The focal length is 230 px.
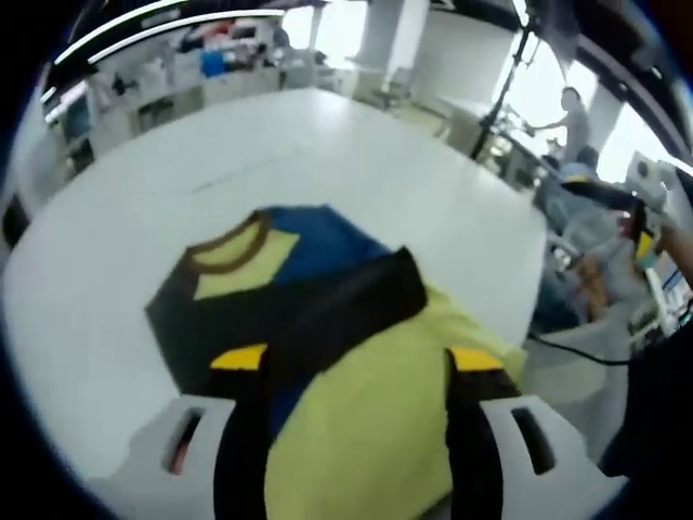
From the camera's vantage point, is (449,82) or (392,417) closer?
(392,417)

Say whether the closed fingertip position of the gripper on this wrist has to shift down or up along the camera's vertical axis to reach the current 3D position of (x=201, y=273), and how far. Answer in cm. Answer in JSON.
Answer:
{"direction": "up", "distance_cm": 2.6}

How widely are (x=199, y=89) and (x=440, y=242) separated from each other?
241.0 centimetres

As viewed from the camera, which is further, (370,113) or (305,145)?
(370,113)

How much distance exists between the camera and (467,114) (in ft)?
5.536

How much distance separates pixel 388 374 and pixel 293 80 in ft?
8.227

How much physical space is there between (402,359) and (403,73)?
4213mm

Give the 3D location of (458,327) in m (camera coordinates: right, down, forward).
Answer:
(0.130, 0.093, 0.260)

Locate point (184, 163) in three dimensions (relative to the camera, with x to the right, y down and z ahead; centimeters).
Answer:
(-39.8, -21.2, 39.7)

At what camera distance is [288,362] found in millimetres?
203

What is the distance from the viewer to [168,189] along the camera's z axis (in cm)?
33.6

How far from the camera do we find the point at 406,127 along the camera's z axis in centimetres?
72.3

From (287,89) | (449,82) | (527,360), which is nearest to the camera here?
(527,360)

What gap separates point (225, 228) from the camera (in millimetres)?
304

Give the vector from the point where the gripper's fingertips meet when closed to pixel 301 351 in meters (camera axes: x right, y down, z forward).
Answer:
(-0.051, 0.047, 0.088)

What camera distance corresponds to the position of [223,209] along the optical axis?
0.326 metres

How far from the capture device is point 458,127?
187.8cm

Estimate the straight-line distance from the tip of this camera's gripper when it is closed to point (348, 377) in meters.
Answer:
0.111

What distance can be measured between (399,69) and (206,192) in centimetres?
407.7

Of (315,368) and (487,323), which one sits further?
(487,323)

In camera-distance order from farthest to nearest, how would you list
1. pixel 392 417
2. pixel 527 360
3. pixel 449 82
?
pixel 449 82 > pixel 527 360 > pixel 392 417

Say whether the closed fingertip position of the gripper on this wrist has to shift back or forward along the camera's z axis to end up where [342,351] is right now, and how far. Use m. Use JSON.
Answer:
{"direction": "forward", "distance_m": 0.099}

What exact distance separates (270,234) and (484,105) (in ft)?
12.688

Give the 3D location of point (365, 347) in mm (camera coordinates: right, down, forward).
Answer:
(11, 99, 231)

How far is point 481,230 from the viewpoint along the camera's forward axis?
1.350ft

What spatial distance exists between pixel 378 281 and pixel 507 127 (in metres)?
0.814

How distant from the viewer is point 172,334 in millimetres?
189
